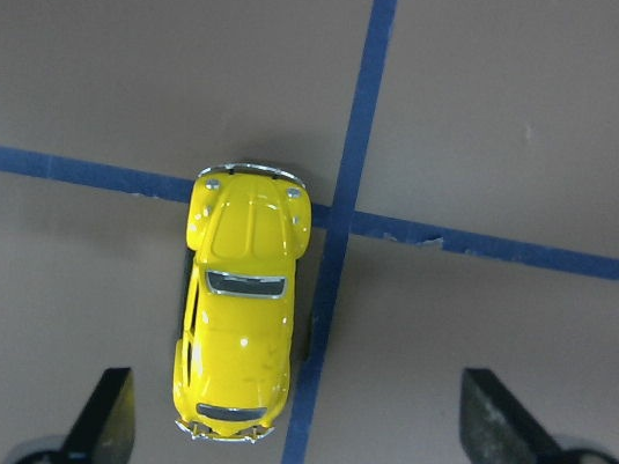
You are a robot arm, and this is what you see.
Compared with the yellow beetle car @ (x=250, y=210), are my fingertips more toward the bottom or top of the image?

bottom

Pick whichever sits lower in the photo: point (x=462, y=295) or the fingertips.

the fingertips

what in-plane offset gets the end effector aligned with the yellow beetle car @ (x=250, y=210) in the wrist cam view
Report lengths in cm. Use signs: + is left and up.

1.3, 4.6

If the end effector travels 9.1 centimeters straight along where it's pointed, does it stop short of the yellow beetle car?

no

